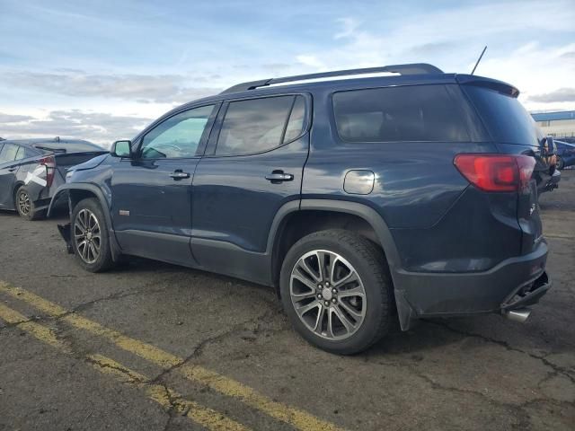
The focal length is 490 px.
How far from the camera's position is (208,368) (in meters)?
3.05

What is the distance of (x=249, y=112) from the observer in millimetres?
3926

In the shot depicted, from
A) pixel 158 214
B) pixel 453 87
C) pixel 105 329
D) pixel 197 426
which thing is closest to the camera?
pixel 197 426

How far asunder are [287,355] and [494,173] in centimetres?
171

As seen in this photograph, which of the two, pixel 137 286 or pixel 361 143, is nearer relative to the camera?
pixel 361 143

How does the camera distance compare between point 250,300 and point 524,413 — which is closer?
point 524,413

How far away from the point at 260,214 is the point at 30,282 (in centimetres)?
281

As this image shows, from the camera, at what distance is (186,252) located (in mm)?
4172

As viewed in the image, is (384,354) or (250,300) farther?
(250,300)

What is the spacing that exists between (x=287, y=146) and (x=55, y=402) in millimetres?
2150

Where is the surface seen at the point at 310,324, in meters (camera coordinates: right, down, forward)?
(0.16, 0.75, 3.36)

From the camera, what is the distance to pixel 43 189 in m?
8.75

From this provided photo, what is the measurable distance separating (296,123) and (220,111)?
0.86 metres

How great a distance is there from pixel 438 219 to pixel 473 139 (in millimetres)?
508

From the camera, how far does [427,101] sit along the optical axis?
3064mm

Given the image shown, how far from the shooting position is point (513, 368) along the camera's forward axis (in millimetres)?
3037

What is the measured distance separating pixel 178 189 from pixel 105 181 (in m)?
1.16

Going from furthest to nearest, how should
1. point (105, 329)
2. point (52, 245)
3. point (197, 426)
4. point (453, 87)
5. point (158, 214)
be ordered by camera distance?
point (52, 245)
point (158, 214)
point (105, 329)
point (453, 87)
point (197, 426)

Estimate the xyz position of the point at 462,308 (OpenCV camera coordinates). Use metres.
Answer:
(1.03, 0.55, 2.89)

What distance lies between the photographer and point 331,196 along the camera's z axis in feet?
10.4

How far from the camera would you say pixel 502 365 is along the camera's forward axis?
3.09 metres

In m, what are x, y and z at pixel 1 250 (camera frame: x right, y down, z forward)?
(-3.72, 0.46, 6.38)

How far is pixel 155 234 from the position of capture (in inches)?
173
